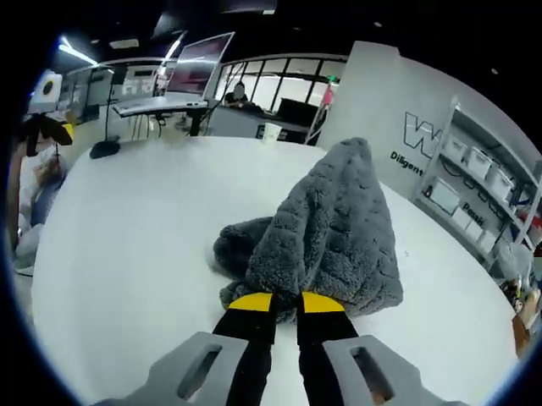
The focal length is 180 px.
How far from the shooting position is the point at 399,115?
177.5cm

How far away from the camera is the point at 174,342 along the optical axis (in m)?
0.10

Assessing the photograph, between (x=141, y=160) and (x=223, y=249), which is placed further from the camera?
(x=141, y=160)

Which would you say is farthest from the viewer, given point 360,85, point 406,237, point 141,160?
point 360,85

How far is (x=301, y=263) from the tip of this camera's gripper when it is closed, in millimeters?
30

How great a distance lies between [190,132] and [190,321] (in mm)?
667

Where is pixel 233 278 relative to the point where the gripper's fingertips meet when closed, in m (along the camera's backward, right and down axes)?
(-0.043, -0.060, 0.014)

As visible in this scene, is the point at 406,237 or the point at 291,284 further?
the point at 406,237

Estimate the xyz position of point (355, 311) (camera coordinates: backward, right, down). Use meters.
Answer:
(-0.117, 0.059, 0.080)

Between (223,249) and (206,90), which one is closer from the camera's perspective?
(223,249)

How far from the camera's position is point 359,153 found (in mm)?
155

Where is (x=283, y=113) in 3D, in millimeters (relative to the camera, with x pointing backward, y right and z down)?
(-3293, 57, -1991)

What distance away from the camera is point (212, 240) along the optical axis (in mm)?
206

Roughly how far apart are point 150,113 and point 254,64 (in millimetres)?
5471

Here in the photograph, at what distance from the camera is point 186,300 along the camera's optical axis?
13.3 cm

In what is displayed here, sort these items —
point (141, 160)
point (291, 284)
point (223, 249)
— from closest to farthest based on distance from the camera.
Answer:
point (291, 284), point (223, 249), point (141, 160)

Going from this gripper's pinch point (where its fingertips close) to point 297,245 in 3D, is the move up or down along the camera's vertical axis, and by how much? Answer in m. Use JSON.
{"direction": "up", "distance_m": 0.033}

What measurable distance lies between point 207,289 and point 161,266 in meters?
0.06

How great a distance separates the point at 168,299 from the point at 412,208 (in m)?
0.87

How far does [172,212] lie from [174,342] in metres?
0.18

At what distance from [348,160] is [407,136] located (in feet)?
8.25

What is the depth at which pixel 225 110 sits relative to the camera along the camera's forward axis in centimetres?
218.2

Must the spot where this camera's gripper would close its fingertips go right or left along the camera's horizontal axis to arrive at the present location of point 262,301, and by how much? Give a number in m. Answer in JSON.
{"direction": "left", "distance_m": 0.022}

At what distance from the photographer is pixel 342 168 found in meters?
0.14

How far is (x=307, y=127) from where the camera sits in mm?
2538

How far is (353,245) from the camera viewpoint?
121 mm

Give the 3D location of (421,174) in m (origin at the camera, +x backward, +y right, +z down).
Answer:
(-1.782, 1.844, -0.474)
